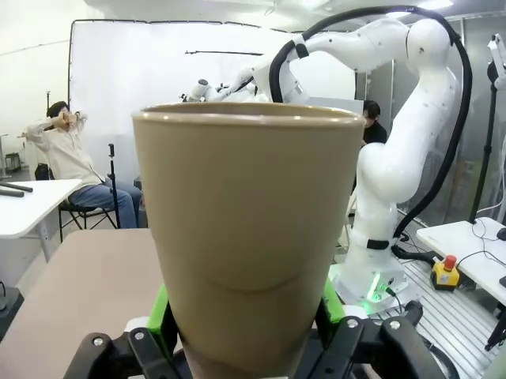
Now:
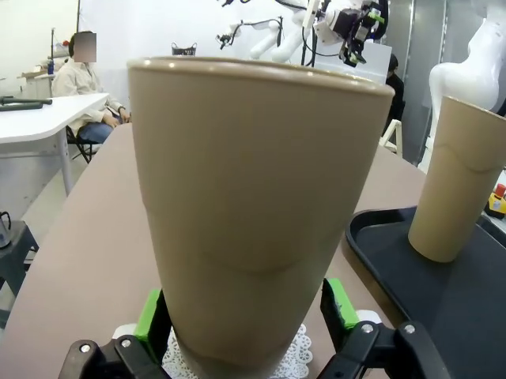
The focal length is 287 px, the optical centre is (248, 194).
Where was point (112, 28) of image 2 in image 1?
[102, 94]
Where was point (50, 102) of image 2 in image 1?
[30, 189]
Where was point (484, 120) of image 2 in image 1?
hidden
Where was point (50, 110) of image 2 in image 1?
[32, 198]
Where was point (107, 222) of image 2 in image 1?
[35, 334]
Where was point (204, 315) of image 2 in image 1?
on the gripper
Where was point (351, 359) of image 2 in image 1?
on the gripper
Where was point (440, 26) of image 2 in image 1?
hidden
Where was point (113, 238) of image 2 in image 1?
[36, 346]
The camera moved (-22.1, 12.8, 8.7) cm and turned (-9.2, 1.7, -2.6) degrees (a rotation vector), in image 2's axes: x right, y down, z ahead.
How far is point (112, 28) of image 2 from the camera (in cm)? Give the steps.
Same point in image 1: (102, 94)
Lens distortion: too large to triangulate
Depth: about 241.9 cm
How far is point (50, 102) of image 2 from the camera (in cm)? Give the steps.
Same point in image 1: (30, 189)
Lens distortion: too large to triangulate
Depth: about 87.1 cm
